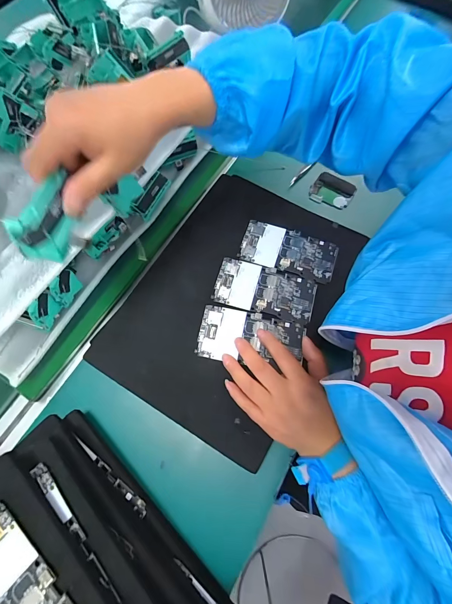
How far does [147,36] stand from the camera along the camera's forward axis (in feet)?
1.437

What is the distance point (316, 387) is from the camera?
1.001 feet

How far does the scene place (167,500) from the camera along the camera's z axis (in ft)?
1.065

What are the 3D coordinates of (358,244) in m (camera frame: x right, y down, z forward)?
(0.186, -0.080, 0.402)

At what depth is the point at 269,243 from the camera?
408 mm

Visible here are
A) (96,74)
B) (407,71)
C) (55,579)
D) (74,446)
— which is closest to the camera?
(55,579)

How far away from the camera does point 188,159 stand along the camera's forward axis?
470 mm

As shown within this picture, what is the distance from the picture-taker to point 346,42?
266mm

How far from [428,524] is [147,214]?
438 mm

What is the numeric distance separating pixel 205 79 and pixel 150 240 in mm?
240

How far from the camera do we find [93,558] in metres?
0.231

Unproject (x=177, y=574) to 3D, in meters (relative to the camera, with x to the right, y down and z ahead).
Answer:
(-0.045, 0.253, 0.265)

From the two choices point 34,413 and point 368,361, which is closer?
point 368,361

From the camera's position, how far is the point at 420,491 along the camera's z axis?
0.679 ft

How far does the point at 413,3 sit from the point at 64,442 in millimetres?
1155

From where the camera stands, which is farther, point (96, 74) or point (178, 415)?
point (96, 74)

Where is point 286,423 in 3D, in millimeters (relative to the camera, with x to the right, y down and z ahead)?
(65, 129, 303)

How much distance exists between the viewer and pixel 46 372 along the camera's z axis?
377 mm

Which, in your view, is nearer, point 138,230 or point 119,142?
point 119,142

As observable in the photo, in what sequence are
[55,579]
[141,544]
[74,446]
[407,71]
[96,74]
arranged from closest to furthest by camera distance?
[55,579] → [407,71] → [141,544] → [74,446] → [96,74]

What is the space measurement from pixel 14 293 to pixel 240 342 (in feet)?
0.877

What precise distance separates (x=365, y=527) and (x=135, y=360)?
0.296 metres

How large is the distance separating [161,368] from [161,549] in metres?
0.176
